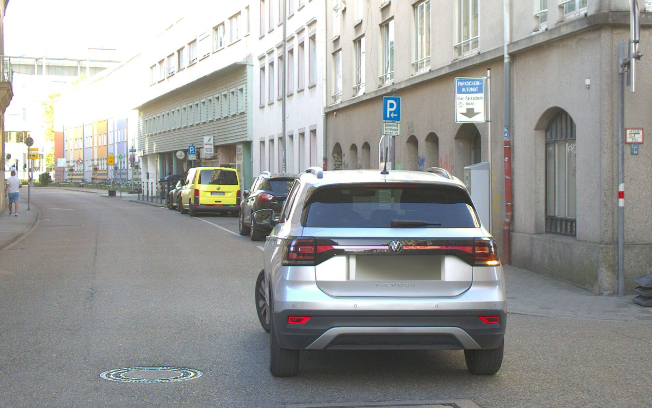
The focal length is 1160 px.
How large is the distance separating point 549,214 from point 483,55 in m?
4.38

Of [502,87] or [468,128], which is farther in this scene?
[468,128]

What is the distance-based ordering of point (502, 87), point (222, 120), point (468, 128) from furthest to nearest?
point (222, 120) > point (468, 128) > point (502, 87)

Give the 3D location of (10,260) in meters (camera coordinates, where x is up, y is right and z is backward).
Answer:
(-1.14, -5.97, -22.13)

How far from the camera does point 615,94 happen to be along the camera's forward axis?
15159 mm

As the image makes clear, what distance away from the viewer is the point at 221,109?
60443 millimetres

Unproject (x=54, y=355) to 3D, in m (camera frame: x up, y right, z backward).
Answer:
(-1.32, -2.31, -9.99)

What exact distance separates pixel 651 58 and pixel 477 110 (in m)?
4.47

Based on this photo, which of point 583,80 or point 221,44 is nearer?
point 583,80

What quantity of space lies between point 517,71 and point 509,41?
773 millimetres

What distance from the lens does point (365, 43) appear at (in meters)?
32.2

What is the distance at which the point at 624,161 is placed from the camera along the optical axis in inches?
597

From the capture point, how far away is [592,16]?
16058 mm

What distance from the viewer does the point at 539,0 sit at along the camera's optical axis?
709 inches

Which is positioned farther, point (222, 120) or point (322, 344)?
point (222, 120)

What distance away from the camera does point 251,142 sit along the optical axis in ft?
182

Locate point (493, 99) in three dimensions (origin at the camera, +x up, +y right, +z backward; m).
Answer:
(1.65, 2.80, -19.24)

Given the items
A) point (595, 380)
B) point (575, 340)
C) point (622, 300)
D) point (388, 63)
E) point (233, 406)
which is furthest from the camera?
point (388, 63)

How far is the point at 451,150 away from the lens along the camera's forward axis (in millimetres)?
23170

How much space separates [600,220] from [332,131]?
2180 cm

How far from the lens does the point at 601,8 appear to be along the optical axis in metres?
15.6

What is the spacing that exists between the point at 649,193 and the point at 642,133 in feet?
2.57

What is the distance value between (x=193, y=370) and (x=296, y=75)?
35152 mm
